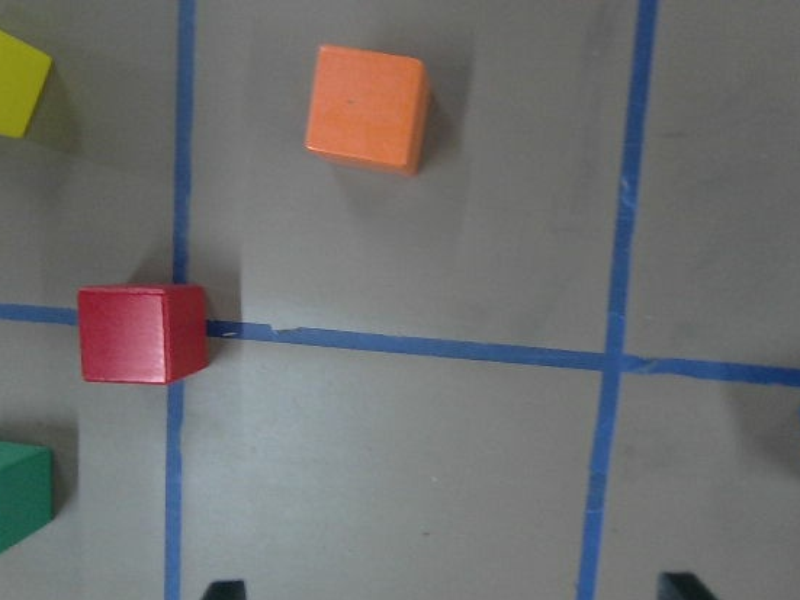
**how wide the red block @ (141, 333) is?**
2.4in

